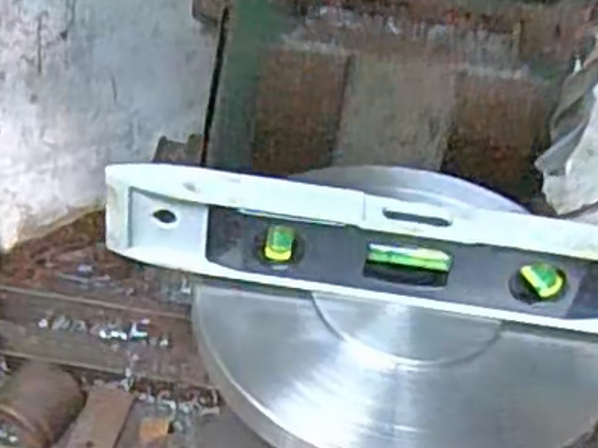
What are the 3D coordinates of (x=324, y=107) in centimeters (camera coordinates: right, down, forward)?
(2.3, -10.7, 88.1)

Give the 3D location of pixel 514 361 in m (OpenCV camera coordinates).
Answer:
(0.082, 0.053, 0.368)

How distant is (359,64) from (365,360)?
0.527 metres

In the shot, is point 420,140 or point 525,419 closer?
point 525,419

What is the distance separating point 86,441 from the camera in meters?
0.495

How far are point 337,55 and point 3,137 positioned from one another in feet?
3.449

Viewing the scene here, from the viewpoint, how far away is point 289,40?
0.873 metres

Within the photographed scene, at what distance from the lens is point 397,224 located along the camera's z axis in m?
0.347

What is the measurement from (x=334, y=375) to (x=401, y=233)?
6.7cm

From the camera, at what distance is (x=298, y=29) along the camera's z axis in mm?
868

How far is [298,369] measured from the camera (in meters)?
0.375

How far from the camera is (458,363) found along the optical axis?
1.221 feet

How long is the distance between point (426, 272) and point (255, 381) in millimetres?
79

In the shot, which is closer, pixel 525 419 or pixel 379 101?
pixel 525 419

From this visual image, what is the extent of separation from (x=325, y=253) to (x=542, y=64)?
553mm

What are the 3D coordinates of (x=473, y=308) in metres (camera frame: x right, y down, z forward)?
(0.065, 0.032, 0.363)

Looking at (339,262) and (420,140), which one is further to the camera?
(420,140)

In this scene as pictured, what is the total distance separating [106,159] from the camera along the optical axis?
1.901 m

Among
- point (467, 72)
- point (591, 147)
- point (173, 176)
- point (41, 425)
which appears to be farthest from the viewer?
point (591, 147)

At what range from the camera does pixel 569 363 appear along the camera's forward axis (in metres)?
0.366

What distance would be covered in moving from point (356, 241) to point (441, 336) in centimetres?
5.5

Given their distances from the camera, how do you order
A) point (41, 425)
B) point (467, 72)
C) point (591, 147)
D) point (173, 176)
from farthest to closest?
point (591, 147) → point (467, 72) → point (41, 425) → point (173, 176)

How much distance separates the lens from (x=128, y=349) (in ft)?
1.799
